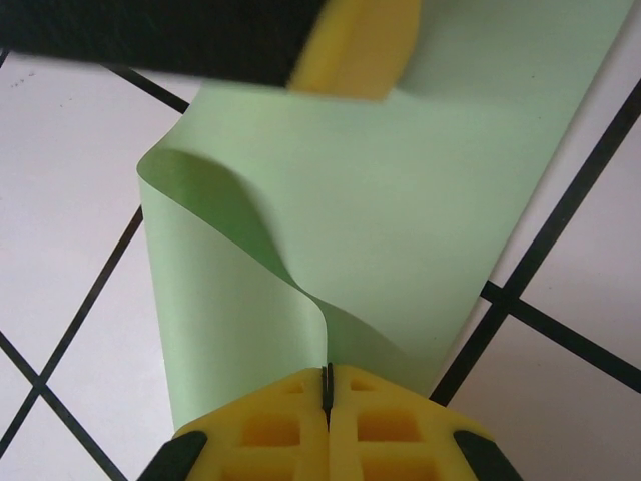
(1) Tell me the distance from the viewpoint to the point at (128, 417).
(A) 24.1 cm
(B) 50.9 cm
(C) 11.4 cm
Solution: C
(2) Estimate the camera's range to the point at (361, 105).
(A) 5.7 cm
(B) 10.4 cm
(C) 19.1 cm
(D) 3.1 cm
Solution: B
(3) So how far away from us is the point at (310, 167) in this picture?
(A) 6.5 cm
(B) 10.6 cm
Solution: B
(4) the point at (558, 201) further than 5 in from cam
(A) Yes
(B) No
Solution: B
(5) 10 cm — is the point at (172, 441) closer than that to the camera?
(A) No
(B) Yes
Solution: B
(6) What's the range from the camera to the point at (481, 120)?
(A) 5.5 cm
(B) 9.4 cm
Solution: B
